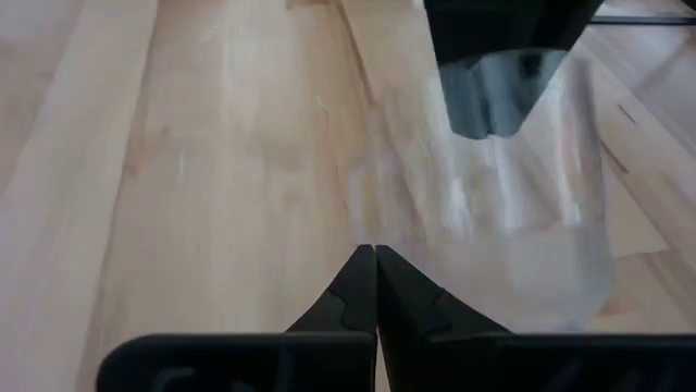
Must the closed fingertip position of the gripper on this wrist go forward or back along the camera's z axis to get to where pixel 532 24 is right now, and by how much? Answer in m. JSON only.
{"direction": "back", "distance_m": 0.024}

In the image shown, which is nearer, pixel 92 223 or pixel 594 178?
pixel 92 223

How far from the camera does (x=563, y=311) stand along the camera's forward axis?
6.13 inches

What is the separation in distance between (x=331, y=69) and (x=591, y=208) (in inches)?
6.91

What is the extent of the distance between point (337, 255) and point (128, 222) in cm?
9.2

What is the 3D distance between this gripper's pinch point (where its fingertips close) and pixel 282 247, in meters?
0.061

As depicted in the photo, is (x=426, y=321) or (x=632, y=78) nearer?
(x=426, y=321)

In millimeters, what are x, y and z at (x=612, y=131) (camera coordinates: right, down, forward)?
(180, -45, 237)

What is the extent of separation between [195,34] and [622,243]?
285mm

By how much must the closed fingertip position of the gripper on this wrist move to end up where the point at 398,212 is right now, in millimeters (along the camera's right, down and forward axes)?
(15, -11, 65)

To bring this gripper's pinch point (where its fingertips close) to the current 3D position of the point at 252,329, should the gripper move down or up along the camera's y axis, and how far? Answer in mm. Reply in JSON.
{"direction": "down", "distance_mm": 32}

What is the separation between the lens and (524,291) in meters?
0.159

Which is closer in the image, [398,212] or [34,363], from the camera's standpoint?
[34,363]

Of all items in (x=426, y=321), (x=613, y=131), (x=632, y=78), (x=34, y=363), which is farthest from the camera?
(x=632, y=78)

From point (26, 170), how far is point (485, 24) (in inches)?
7.80

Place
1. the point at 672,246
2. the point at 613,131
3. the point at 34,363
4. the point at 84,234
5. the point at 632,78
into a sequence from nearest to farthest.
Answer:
1. the point at 34,363
2. the point at 84,234
3. the point at 672,246
4. the point at 613,131
5. the point at 632,78

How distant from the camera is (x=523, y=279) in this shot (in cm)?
16.2

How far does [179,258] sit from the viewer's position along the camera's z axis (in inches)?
5.81

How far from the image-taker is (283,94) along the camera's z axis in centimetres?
21.4

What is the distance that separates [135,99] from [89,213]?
0.075 metres

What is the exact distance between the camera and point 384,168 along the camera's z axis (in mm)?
190

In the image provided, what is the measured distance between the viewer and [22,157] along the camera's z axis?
0.165 metres

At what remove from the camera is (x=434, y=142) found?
0.206 meters

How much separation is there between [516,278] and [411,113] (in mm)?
112

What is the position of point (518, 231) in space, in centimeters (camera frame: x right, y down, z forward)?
(8.6, 1.6, 17.7)

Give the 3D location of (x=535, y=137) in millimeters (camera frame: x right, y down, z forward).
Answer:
(118, -38, 220)

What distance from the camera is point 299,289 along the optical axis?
0.147 metres
